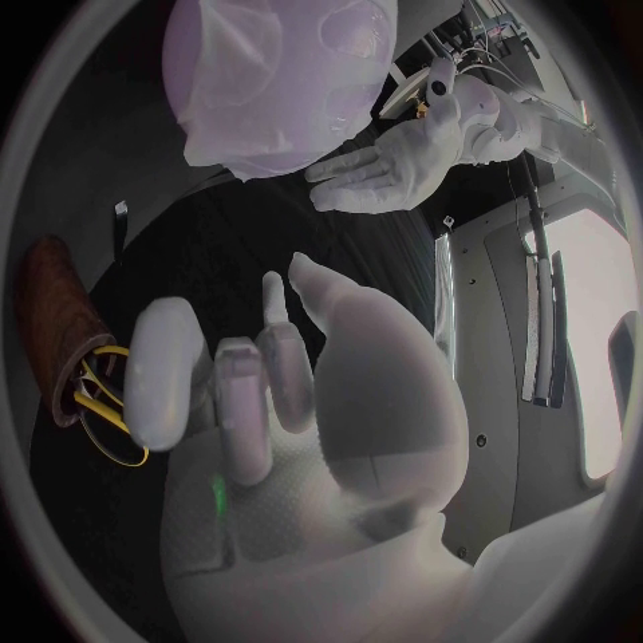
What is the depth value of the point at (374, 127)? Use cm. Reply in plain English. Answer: The distance between the lens and the point at (374, 127) is 160.9cm.
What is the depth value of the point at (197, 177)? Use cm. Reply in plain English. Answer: The distance between the lens and the point at (197, 177) is 20.4cm.
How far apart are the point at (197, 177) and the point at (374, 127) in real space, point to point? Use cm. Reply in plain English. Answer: The point at (374, 127) lies at a distance from the point at (197, 177) of about 232.3cm.
